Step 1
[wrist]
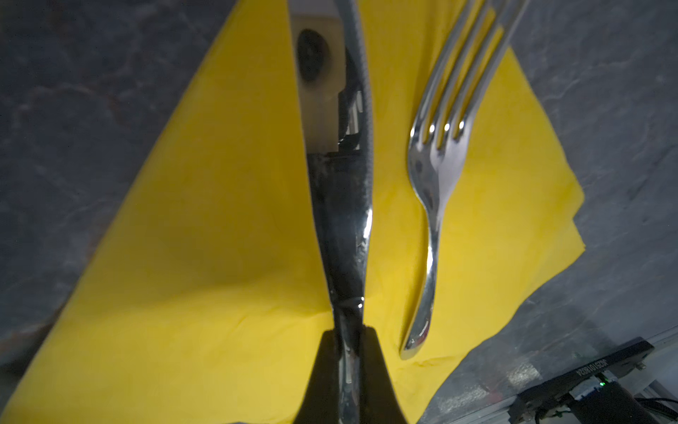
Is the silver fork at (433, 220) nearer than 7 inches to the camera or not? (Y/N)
Y
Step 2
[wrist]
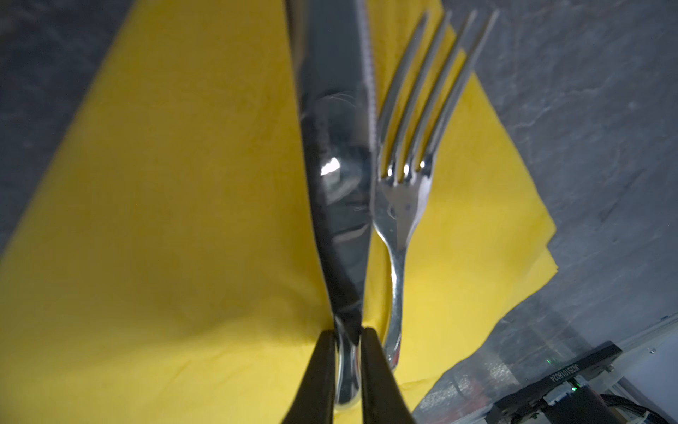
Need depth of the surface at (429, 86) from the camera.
2.4 inches
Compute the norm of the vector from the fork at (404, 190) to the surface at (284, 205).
1.4 inches
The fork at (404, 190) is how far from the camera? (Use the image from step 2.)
2.9 inches
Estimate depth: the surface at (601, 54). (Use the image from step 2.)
3.0 inches
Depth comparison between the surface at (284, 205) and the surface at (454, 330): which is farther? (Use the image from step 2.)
The surface at (454, 330)
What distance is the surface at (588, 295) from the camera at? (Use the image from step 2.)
7.3 inches
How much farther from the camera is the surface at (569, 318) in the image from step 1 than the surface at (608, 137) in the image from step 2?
3.9 inches
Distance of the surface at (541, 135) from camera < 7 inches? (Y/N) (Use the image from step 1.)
Y
